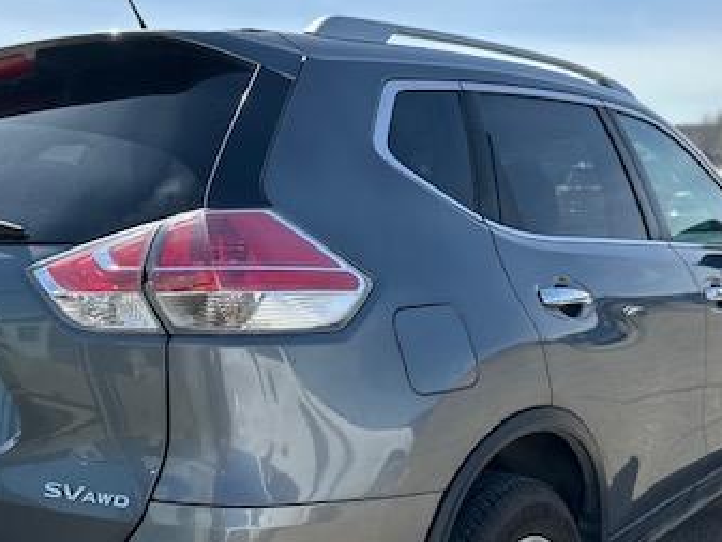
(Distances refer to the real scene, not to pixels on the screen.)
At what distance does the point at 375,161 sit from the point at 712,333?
5.90 feet

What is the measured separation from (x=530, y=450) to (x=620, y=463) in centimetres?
43

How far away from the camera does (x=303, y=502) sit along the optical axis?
1934mm

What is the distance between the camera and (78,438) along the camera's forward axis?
1.95m

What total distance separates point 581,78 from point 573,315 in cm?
118

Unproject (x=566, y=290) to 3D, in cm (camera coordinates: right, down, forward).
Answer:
(53, 5, 274)

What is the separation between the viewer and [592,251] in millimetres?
2999

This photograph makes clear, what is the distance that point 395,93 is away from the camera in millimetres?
2505

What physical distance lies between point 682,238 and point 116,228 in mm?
2290

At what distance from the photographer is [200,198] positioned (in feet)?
6.70

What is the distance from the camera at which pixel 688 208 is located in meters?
3.86

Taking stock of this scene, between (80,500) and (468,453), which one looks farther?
(468,453)

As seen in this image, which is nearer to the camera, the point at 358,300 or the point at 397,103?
the point at 358,300

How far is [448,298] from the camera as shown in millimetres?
2286

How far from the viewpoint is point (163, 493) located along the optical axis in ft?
6.15

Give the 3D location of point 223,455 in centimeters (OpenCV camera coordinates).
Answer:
(-26, 34, 188)

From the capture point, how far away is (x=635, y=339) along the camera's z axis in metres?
3.06

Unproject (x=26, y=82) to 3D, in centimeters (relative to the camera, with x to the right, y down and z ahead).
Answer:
(-84, -47, 254)

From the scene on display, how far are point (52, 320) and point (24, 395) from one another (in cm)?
17

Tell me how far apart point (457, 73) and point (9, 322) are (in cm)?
139

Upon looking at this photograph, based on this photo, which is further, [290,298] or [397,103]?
[397,103]
